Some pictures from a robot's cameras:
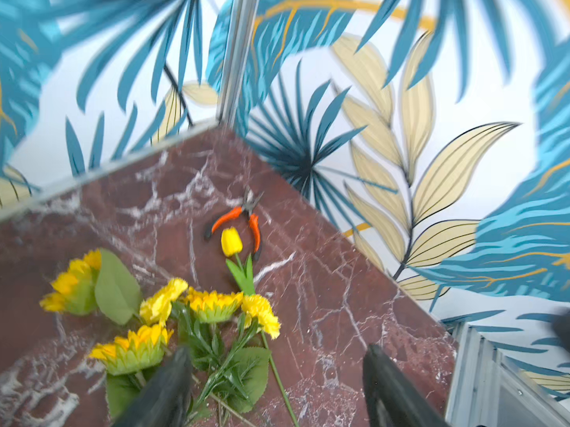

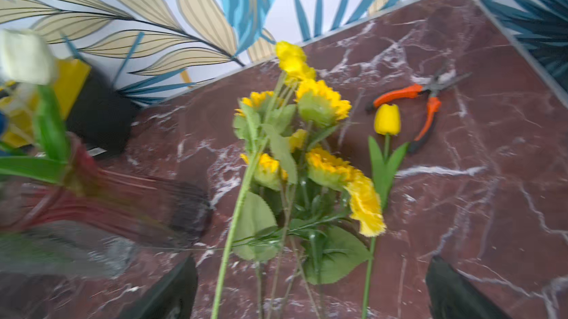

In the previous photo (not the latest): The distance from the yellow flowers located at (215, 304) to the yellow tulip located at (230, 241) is 11.7 centimeters.
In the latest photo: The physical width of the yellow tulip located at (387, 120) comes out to 3.8 centimeters.
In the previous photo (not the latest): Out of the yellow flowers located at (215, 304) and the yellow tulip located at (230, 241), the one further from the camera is the yellow tulip.
